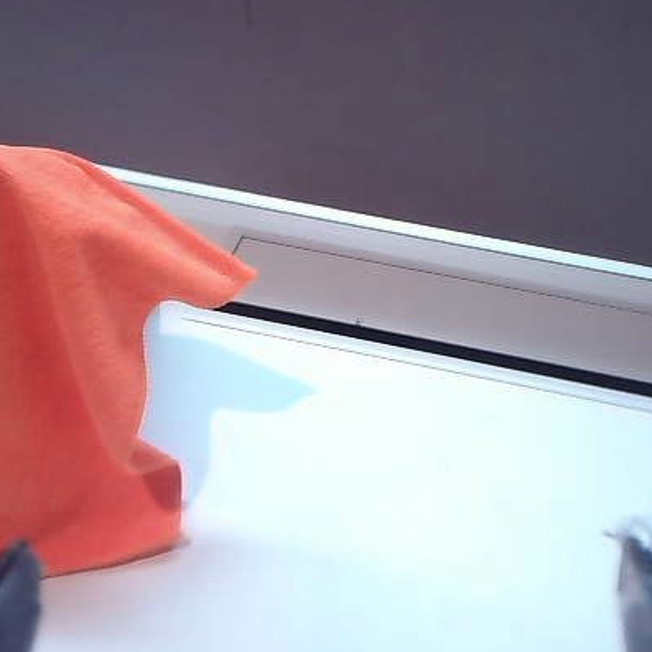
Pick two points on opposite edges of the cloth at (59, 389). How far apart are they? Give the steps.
Actual size ≈ 23.5 cm
Endpoints: (59, 152), (59, 572)
Size in pixels = 572 - 152 = 420 px
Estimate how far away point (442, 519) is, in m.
0.47
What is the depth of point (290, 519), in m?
0.46
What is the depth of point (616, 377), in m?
0.58
